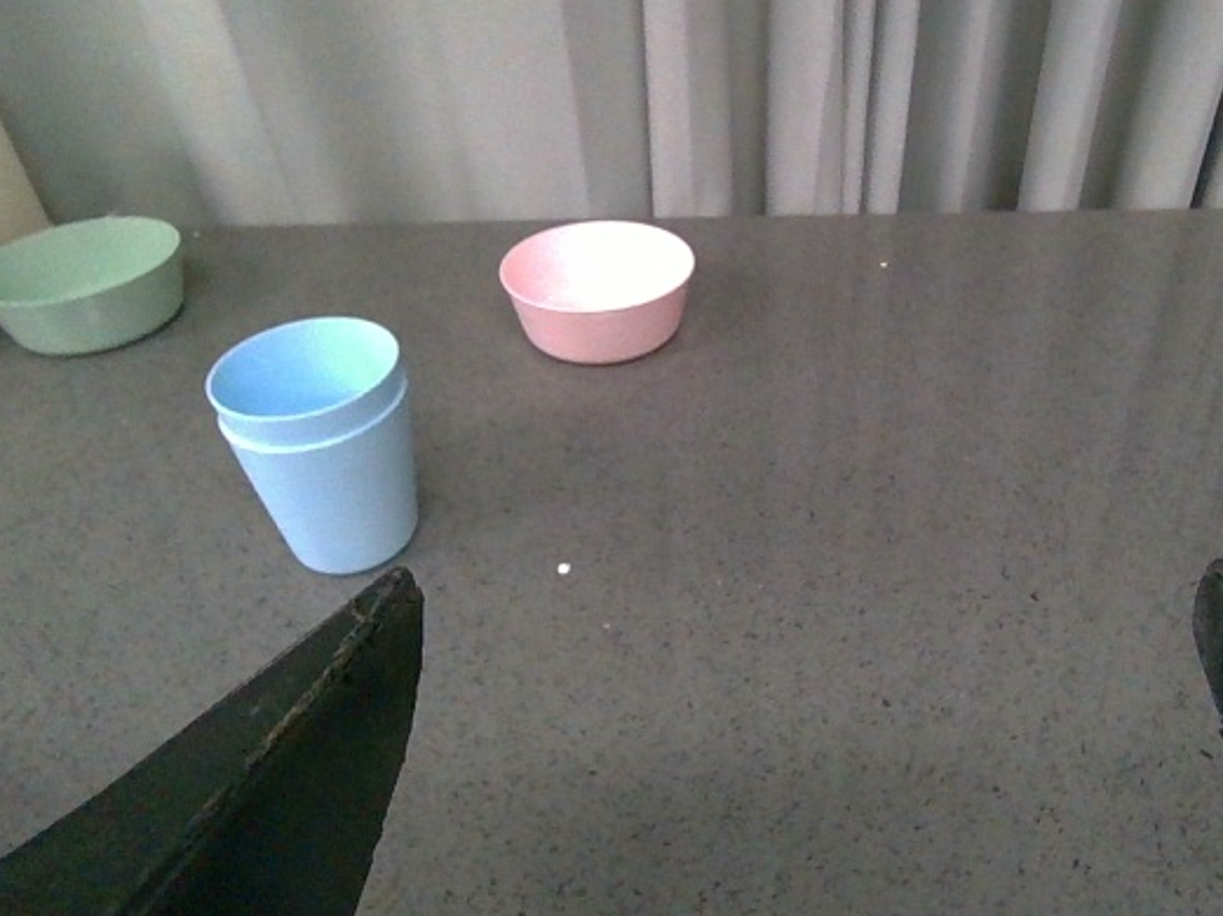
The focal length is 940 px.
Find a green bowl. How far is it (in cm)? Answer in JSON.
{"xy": [41, 287], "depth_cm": 61.0}
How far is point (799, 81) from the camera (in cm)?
68.6
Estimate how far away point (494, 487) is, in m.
0.471
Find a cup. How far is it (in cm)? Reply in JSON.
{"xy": [343, 475], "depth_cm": 38.6}
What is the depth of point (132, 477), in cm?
47.7
